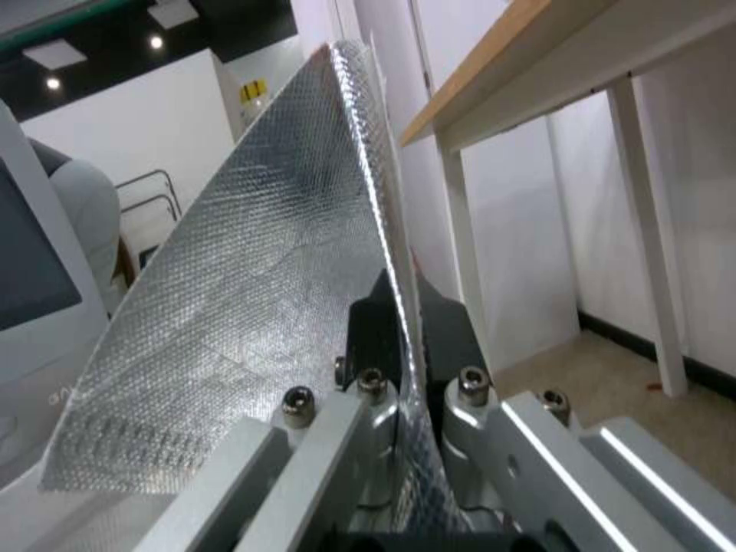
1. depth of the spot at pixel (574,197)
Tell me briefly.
The spot at pixel (574,197) appears at a camera distance of 1353 millimeters.
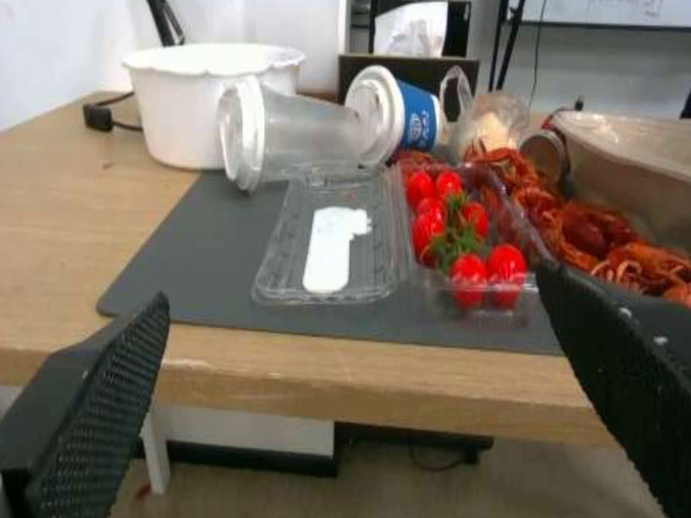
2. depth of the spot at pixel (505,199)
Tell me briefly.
The spot at pixel (505,199) appears at a camera distance of 390 millimeters.
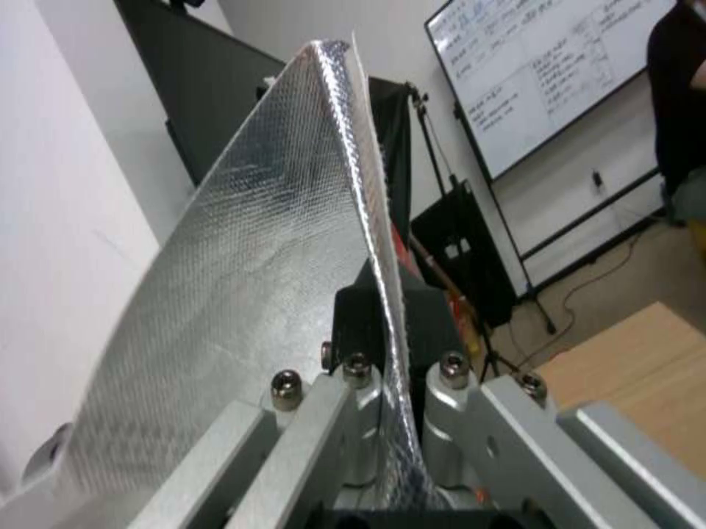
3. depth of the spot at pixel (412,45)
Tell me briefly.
The spot at pixel (412,45) appears at a camera distance of 2448 millimeters.
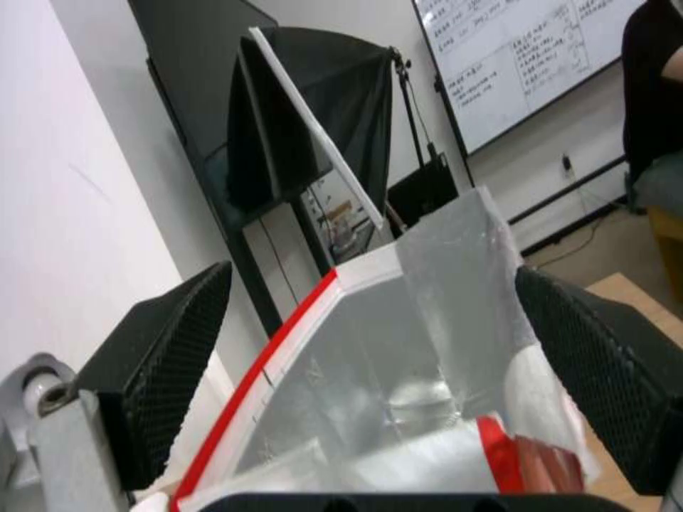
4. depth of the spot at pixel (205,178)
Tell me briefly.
The spot at pixel (205,178) appears at a camera distance of 823 millimeters.
